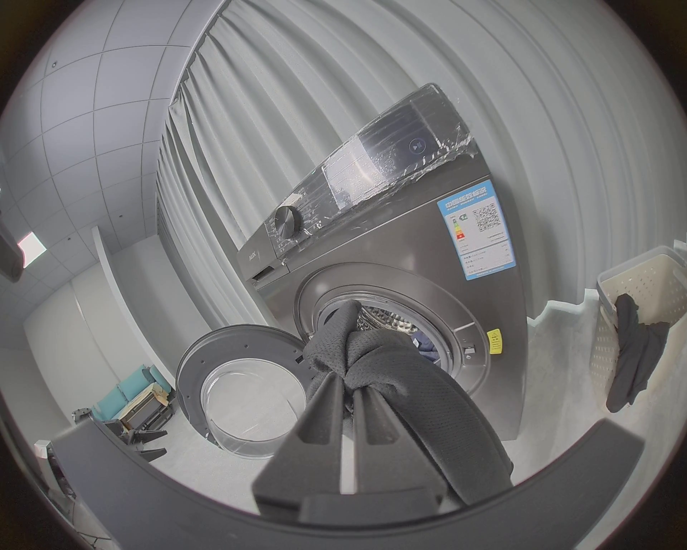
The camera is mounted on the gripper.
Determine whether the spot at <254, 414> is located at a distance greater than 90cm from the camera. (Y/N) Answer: N
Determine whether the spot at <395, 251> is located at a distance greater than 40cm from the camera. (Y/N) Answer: N
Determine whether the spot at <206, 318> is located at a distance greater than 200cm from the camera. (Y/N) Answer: Y
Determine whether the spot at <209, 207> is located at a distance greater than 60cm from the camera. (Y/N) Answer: Y
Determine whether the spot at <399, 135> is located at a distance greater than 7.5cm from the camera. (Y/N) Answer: Y
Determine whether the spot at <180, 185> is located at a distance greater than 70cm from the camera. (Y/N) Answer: Y
